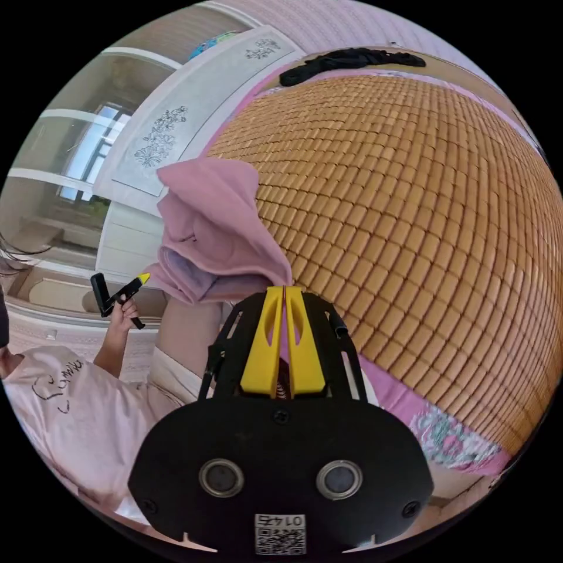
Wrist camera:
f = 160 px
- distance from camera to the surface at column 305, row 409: 1.8 in.
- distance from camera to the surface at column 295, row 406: 1.8 in.
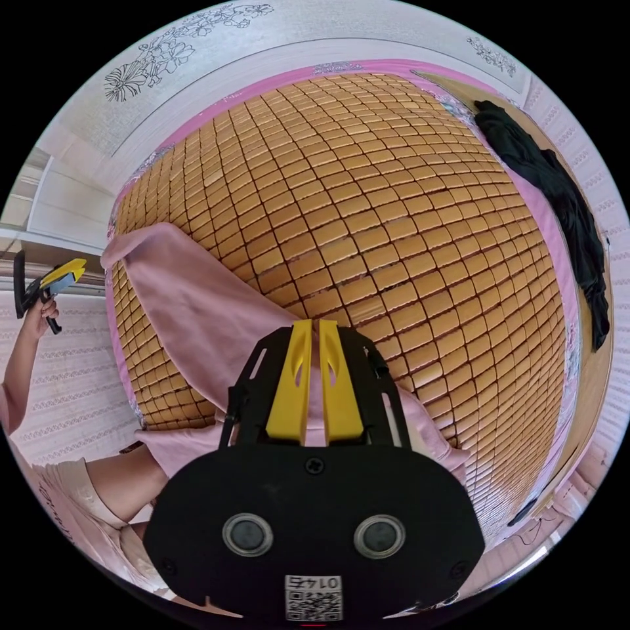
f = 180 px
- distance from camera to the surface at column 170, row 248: 8.0 in.
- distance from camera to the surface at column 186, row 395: 8.4 in.
